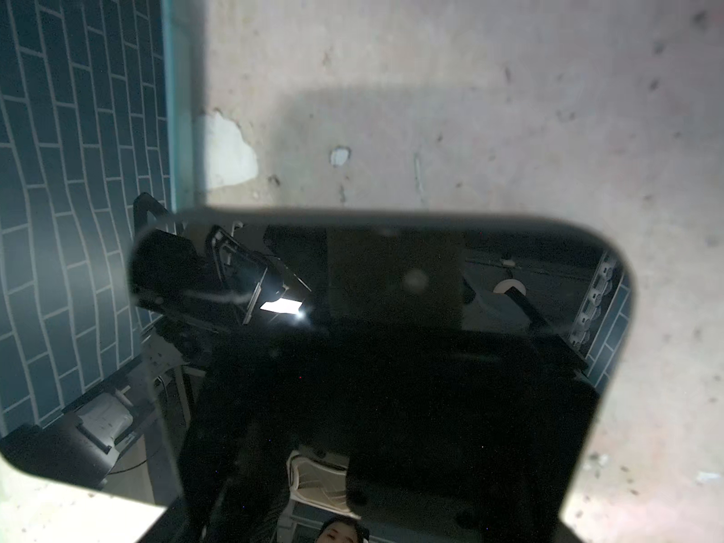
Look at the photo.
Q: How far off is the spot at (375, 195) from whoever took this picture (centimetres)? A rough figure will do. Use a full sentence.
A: Judging by eye, the spot at (375, 195) is 8 centimeters from the camera.
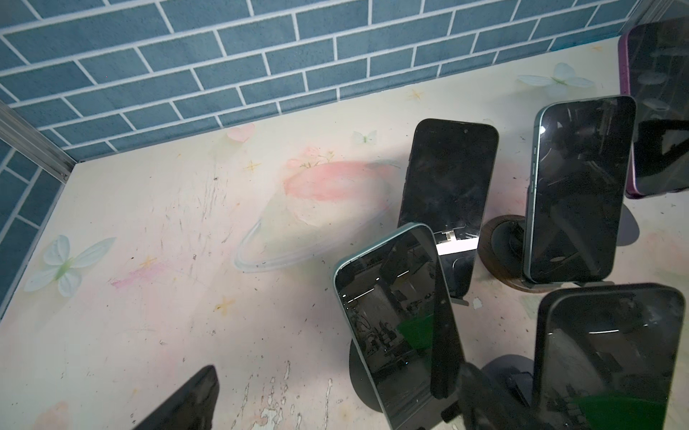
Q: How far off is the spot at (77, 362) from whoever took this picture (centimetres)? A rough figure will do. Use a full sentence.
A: Judging by eye, the spot at (77, 362) is 28 centimeters from the camera.
